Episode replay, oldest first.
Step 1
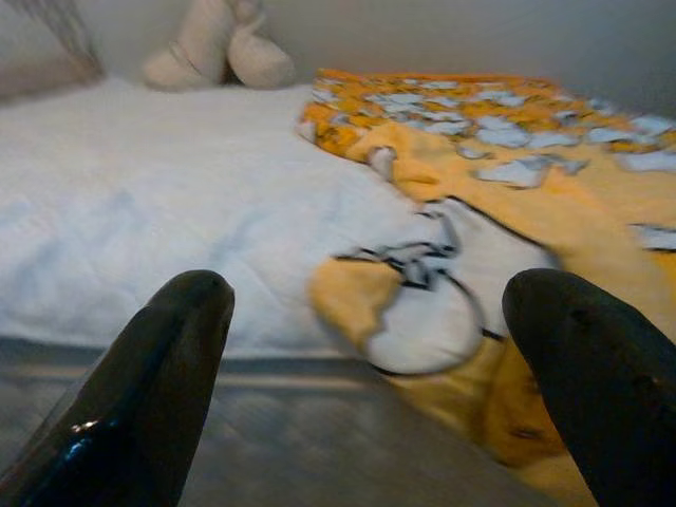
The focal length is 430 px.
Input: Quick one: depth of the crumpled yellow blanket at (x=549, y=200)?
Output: About 17.4 inches.
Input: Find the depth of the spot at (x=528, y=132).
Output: About 32.1 inches.
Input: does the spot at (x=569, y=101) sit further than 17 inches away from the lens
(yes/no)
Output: Yes.
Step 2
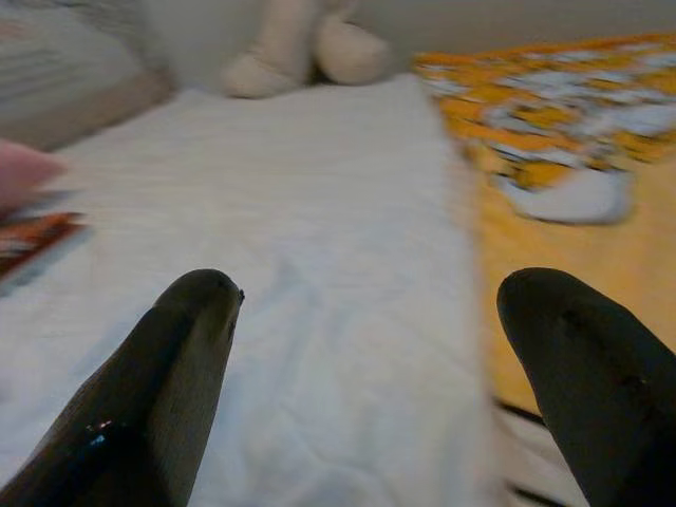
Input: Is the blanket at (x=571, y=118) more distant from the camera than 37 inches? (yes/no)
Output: No.
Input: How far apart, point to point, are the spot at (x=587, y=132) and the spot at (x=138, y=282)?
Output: About 22.1 inches apart.
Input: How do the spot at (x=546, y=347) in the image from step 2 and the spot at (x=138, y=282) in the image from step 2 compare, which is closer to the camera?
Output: The nearer one is the spot at (x=546, y=347) in the image from step 2.
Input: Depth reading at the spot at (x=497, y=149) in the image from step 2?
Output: 21.4 inches, roughly.
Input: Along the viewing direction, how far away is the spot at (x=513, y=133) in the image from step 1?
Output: 31.9 inches or so.
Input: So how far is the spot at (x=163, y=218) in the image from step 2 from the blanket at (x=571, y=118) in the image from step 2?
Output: ~22.6 inches
